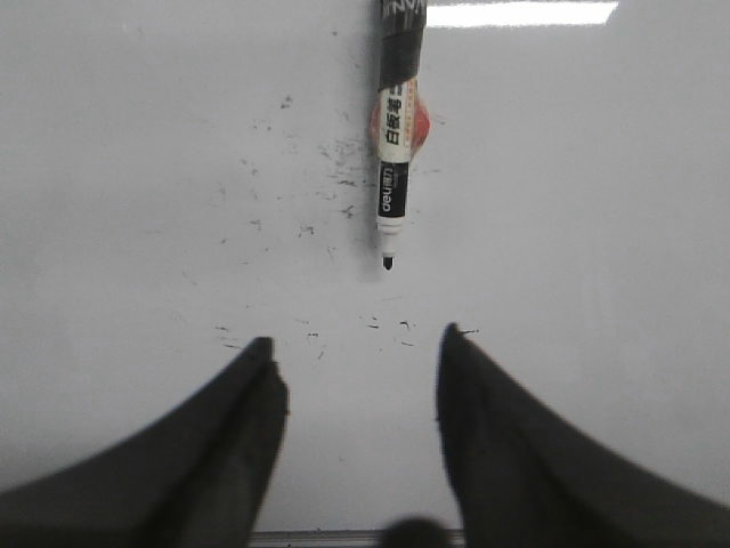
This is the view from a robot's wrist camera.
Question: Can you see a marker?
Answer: yes

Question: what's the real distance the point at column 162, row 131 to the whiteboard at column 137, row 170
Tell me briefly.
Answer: roughly 0.025 meters

